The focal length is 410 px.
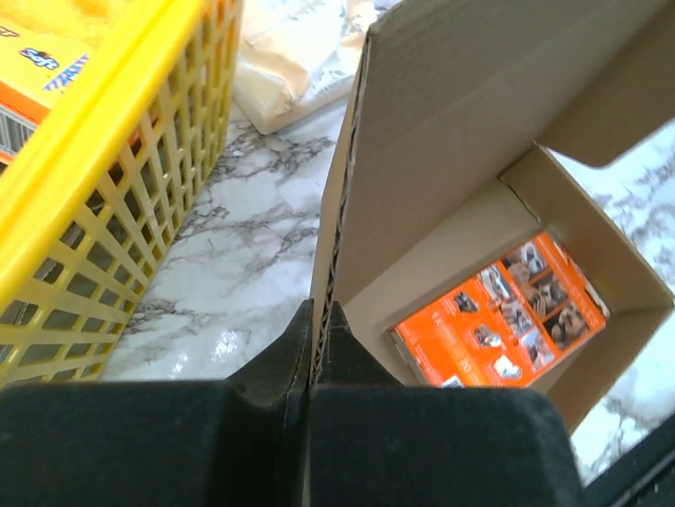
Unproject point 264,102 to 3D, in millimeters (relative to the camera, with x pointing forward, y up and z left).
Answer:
(338, 128, 63)

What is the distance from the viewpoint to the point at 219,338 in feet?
1.068

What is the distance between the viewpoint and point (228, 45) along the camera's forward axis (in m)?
0.238

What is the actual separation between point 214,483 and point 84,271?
0.175m

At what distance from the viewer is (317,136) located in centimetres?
39.1

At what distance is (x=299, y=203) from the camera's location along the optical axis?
369mm

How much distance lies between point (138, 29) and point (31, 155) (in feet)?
0.149

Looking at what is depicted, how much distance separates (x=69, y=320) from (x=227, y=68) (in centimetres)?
17.0

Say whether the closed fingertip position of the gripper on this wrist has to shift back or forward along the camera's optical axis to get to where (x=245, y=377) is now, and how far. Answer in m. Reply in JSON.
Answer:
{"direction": "back", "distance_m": 0.069}

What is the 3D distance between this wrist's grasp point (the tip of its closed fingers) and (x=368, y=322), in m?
0.200

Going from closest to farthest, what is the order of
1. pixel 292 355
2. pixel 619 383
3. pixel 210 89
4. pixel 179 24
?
1. pixel 292 355
2. pixel 179 24
3. pixel 210 89
4. pixel 619 383

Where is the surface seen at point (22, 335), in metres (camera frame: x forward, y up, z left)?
(0.149, -0.028, 0.116)

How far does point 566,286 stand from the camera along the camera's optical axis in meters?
0.359

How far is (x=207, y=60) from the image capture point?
0.688 ft

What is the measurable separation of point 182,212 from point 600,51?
0.285m

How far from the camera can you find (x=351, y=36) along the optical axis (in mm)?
362

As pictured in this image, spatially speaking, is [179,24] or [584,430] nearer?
[179,24]

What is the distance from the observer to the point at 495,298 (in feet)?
1.122

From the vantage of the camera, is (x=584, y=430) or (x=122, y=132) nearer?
(x=122, y=132)

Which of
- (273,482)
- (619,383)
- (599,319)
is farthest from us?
(619,383)

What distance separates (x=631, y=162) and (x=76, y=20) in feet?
1.745

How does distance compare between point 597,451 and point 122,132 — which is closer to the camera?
point 122,132

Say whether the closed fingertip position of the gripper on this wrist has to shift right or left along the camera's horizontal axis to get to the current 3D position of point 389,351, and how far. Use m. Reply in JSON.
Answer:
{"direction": "right", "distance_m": 0.047}

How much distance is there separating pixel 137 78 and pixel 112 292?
0.158 metres

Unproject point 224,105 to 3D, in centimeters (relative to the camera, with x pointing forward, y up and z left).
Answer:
(28.6, 10.7, 8.1)

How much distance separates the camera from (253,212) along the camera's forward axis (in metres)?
0.359

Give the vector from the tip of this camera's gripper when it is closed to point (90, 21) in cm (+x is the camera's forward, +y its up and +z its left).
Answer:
(0.1, 10.6, 8.6)
